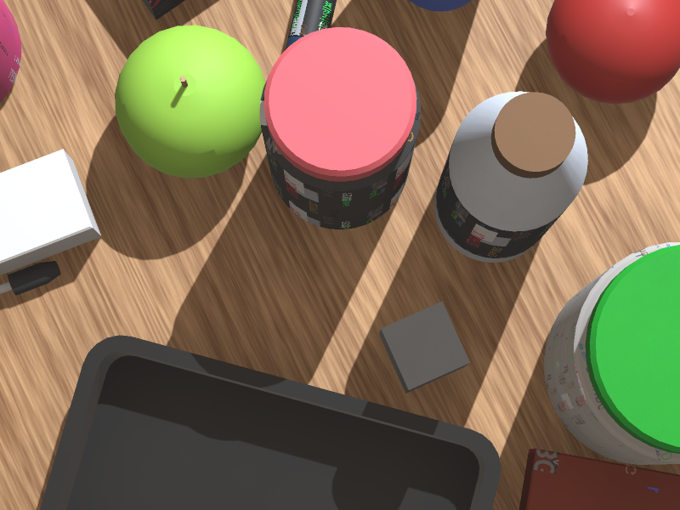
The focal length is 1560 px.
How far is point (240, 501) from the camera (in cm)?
71.3
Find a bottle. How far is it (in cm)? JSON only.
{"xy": [509, 175], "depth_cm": 59.5}
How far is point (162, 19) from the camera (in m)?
0.747
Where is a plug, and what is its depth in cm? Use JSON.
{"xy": [31, 277], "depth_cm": 72.0}
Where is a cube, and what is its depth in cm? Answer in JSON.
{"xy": [423, 347], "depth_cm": 69.6}
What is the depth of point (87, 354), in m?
0.695
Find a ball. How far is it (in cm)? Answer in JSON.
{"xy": [614, 47], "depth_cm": 68.3}
